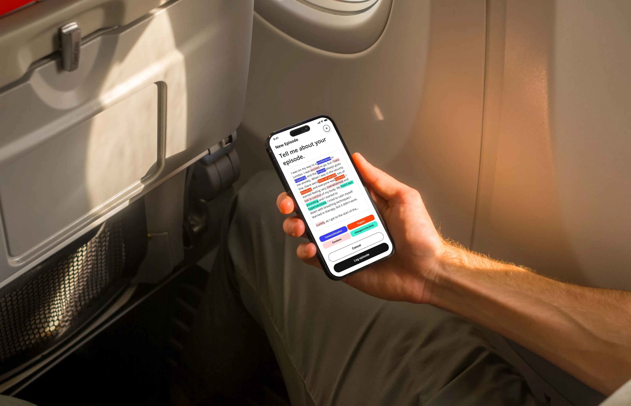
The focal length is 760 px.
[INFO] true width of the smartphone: 0.064 m
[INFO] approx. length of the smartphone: 0.140 m
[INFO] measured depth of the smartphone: 0.670 m
